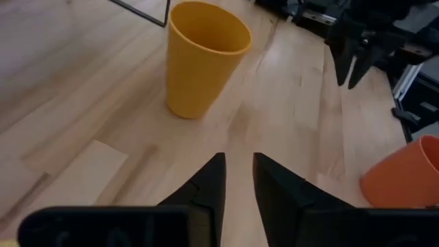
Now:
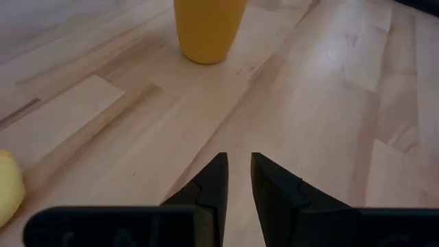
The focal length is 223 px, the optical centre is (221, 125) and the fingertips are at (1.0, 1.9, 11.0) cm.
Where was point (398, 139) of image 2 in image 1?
[332, 171]
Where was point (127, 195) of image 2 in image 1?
out of view
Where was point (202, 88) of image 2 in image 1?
[191, 143]
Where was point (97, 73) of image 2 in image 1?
[97, 137]
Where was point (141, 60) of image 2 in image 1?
[135, 117]
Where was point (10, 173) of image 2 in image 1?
out of view
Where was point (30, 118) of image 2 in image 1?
[46, 196]
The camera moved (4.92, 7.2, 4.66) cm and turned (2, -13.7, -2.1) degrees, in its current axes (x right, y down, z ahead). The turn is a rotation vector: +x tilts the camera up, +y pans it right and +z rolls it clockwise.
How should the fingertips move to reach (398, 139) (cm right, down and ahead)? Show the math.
Same point in image 1: (332, 171)
Lens distortion: small
Without the rotation = (332, 171) rotated by (-2, 13.7, 2.1) degrees = (408, 194)
Parallax in y = 194 - 139 = 55 px
Pixels from centre = 194 - 125 = 69 px
Depth = (focal length × move down - pixels from centre × move ahead) / parallax = (223 × 7.2 - 69 × 4.66) / 55 = (1605.6 - 321.54) / 55 = 1284.06 / 55 = 23.3 cm
Right of the camera ≈ 18.8 cm
Down from the camera ≈ 1.5 cm
Offset = (right, down, depth) - fingertips = (18.8, 1.5, 23.3) - (1.0, 1.9, 11.0) = (17.8, -0.4, 12.3) cm
Would the fingertips close on that exact spot? no
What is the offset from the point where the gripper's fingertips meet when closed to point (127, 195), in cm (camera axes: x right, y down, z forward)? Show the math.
Same point in image 1: out of view, so can't triangulate
Estimated depth ≈ 15.9 cm
Right of the camera = (x - centre x) × depth / focal length = (127 - 221) × 15.9 / 223 = -6.7 cm
Down from the camera = (y - centre y) × depth / focal length = (195 - 125) × 15.9 / 223 = 5.0 cm
Offset = (right, down, depth) - fingertips = (-6.7, 5.0, 15.9) - (1.0, 1.9, 11.0) = (-7.7, 3.1, 4.9) cm
Would the fingertips close on that exact spot? no
